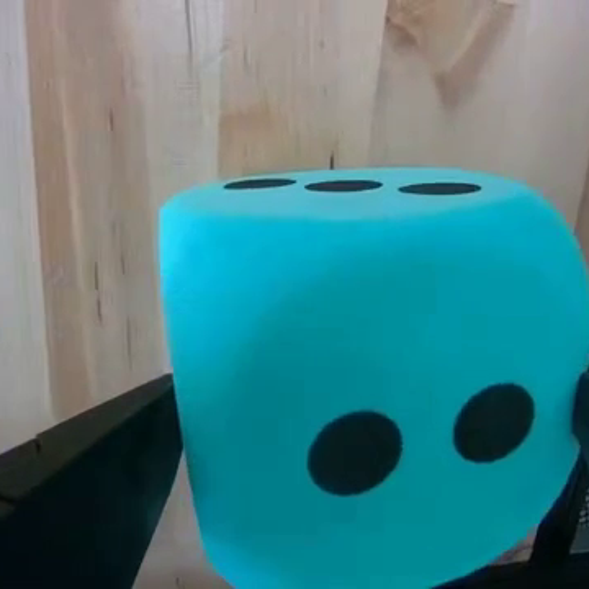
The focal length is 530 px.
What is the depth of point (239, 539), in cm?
9.2
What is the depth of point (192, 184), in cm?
14.2
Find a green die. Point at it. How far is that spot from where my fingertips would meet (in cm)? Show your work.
Where the fingertips would meet: at (384, 391), depth ≈ 11.0 cm
Green die: at (364, 328), depth ≈ 8.5 cm
Ahead = object depth − fingertip depth = 8.5 − 11.0 = -2.5 cm
Right of the fingertips ≈ -0.6 cm
Down from the fingertips ≈ -1.4 cm
Straight-line distance = √(ahead² + right² + down²) = √((-2.5)² + (-0.6)² + (-1.4)²) = 2.9 cm
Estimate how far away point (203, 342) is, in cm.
8.4
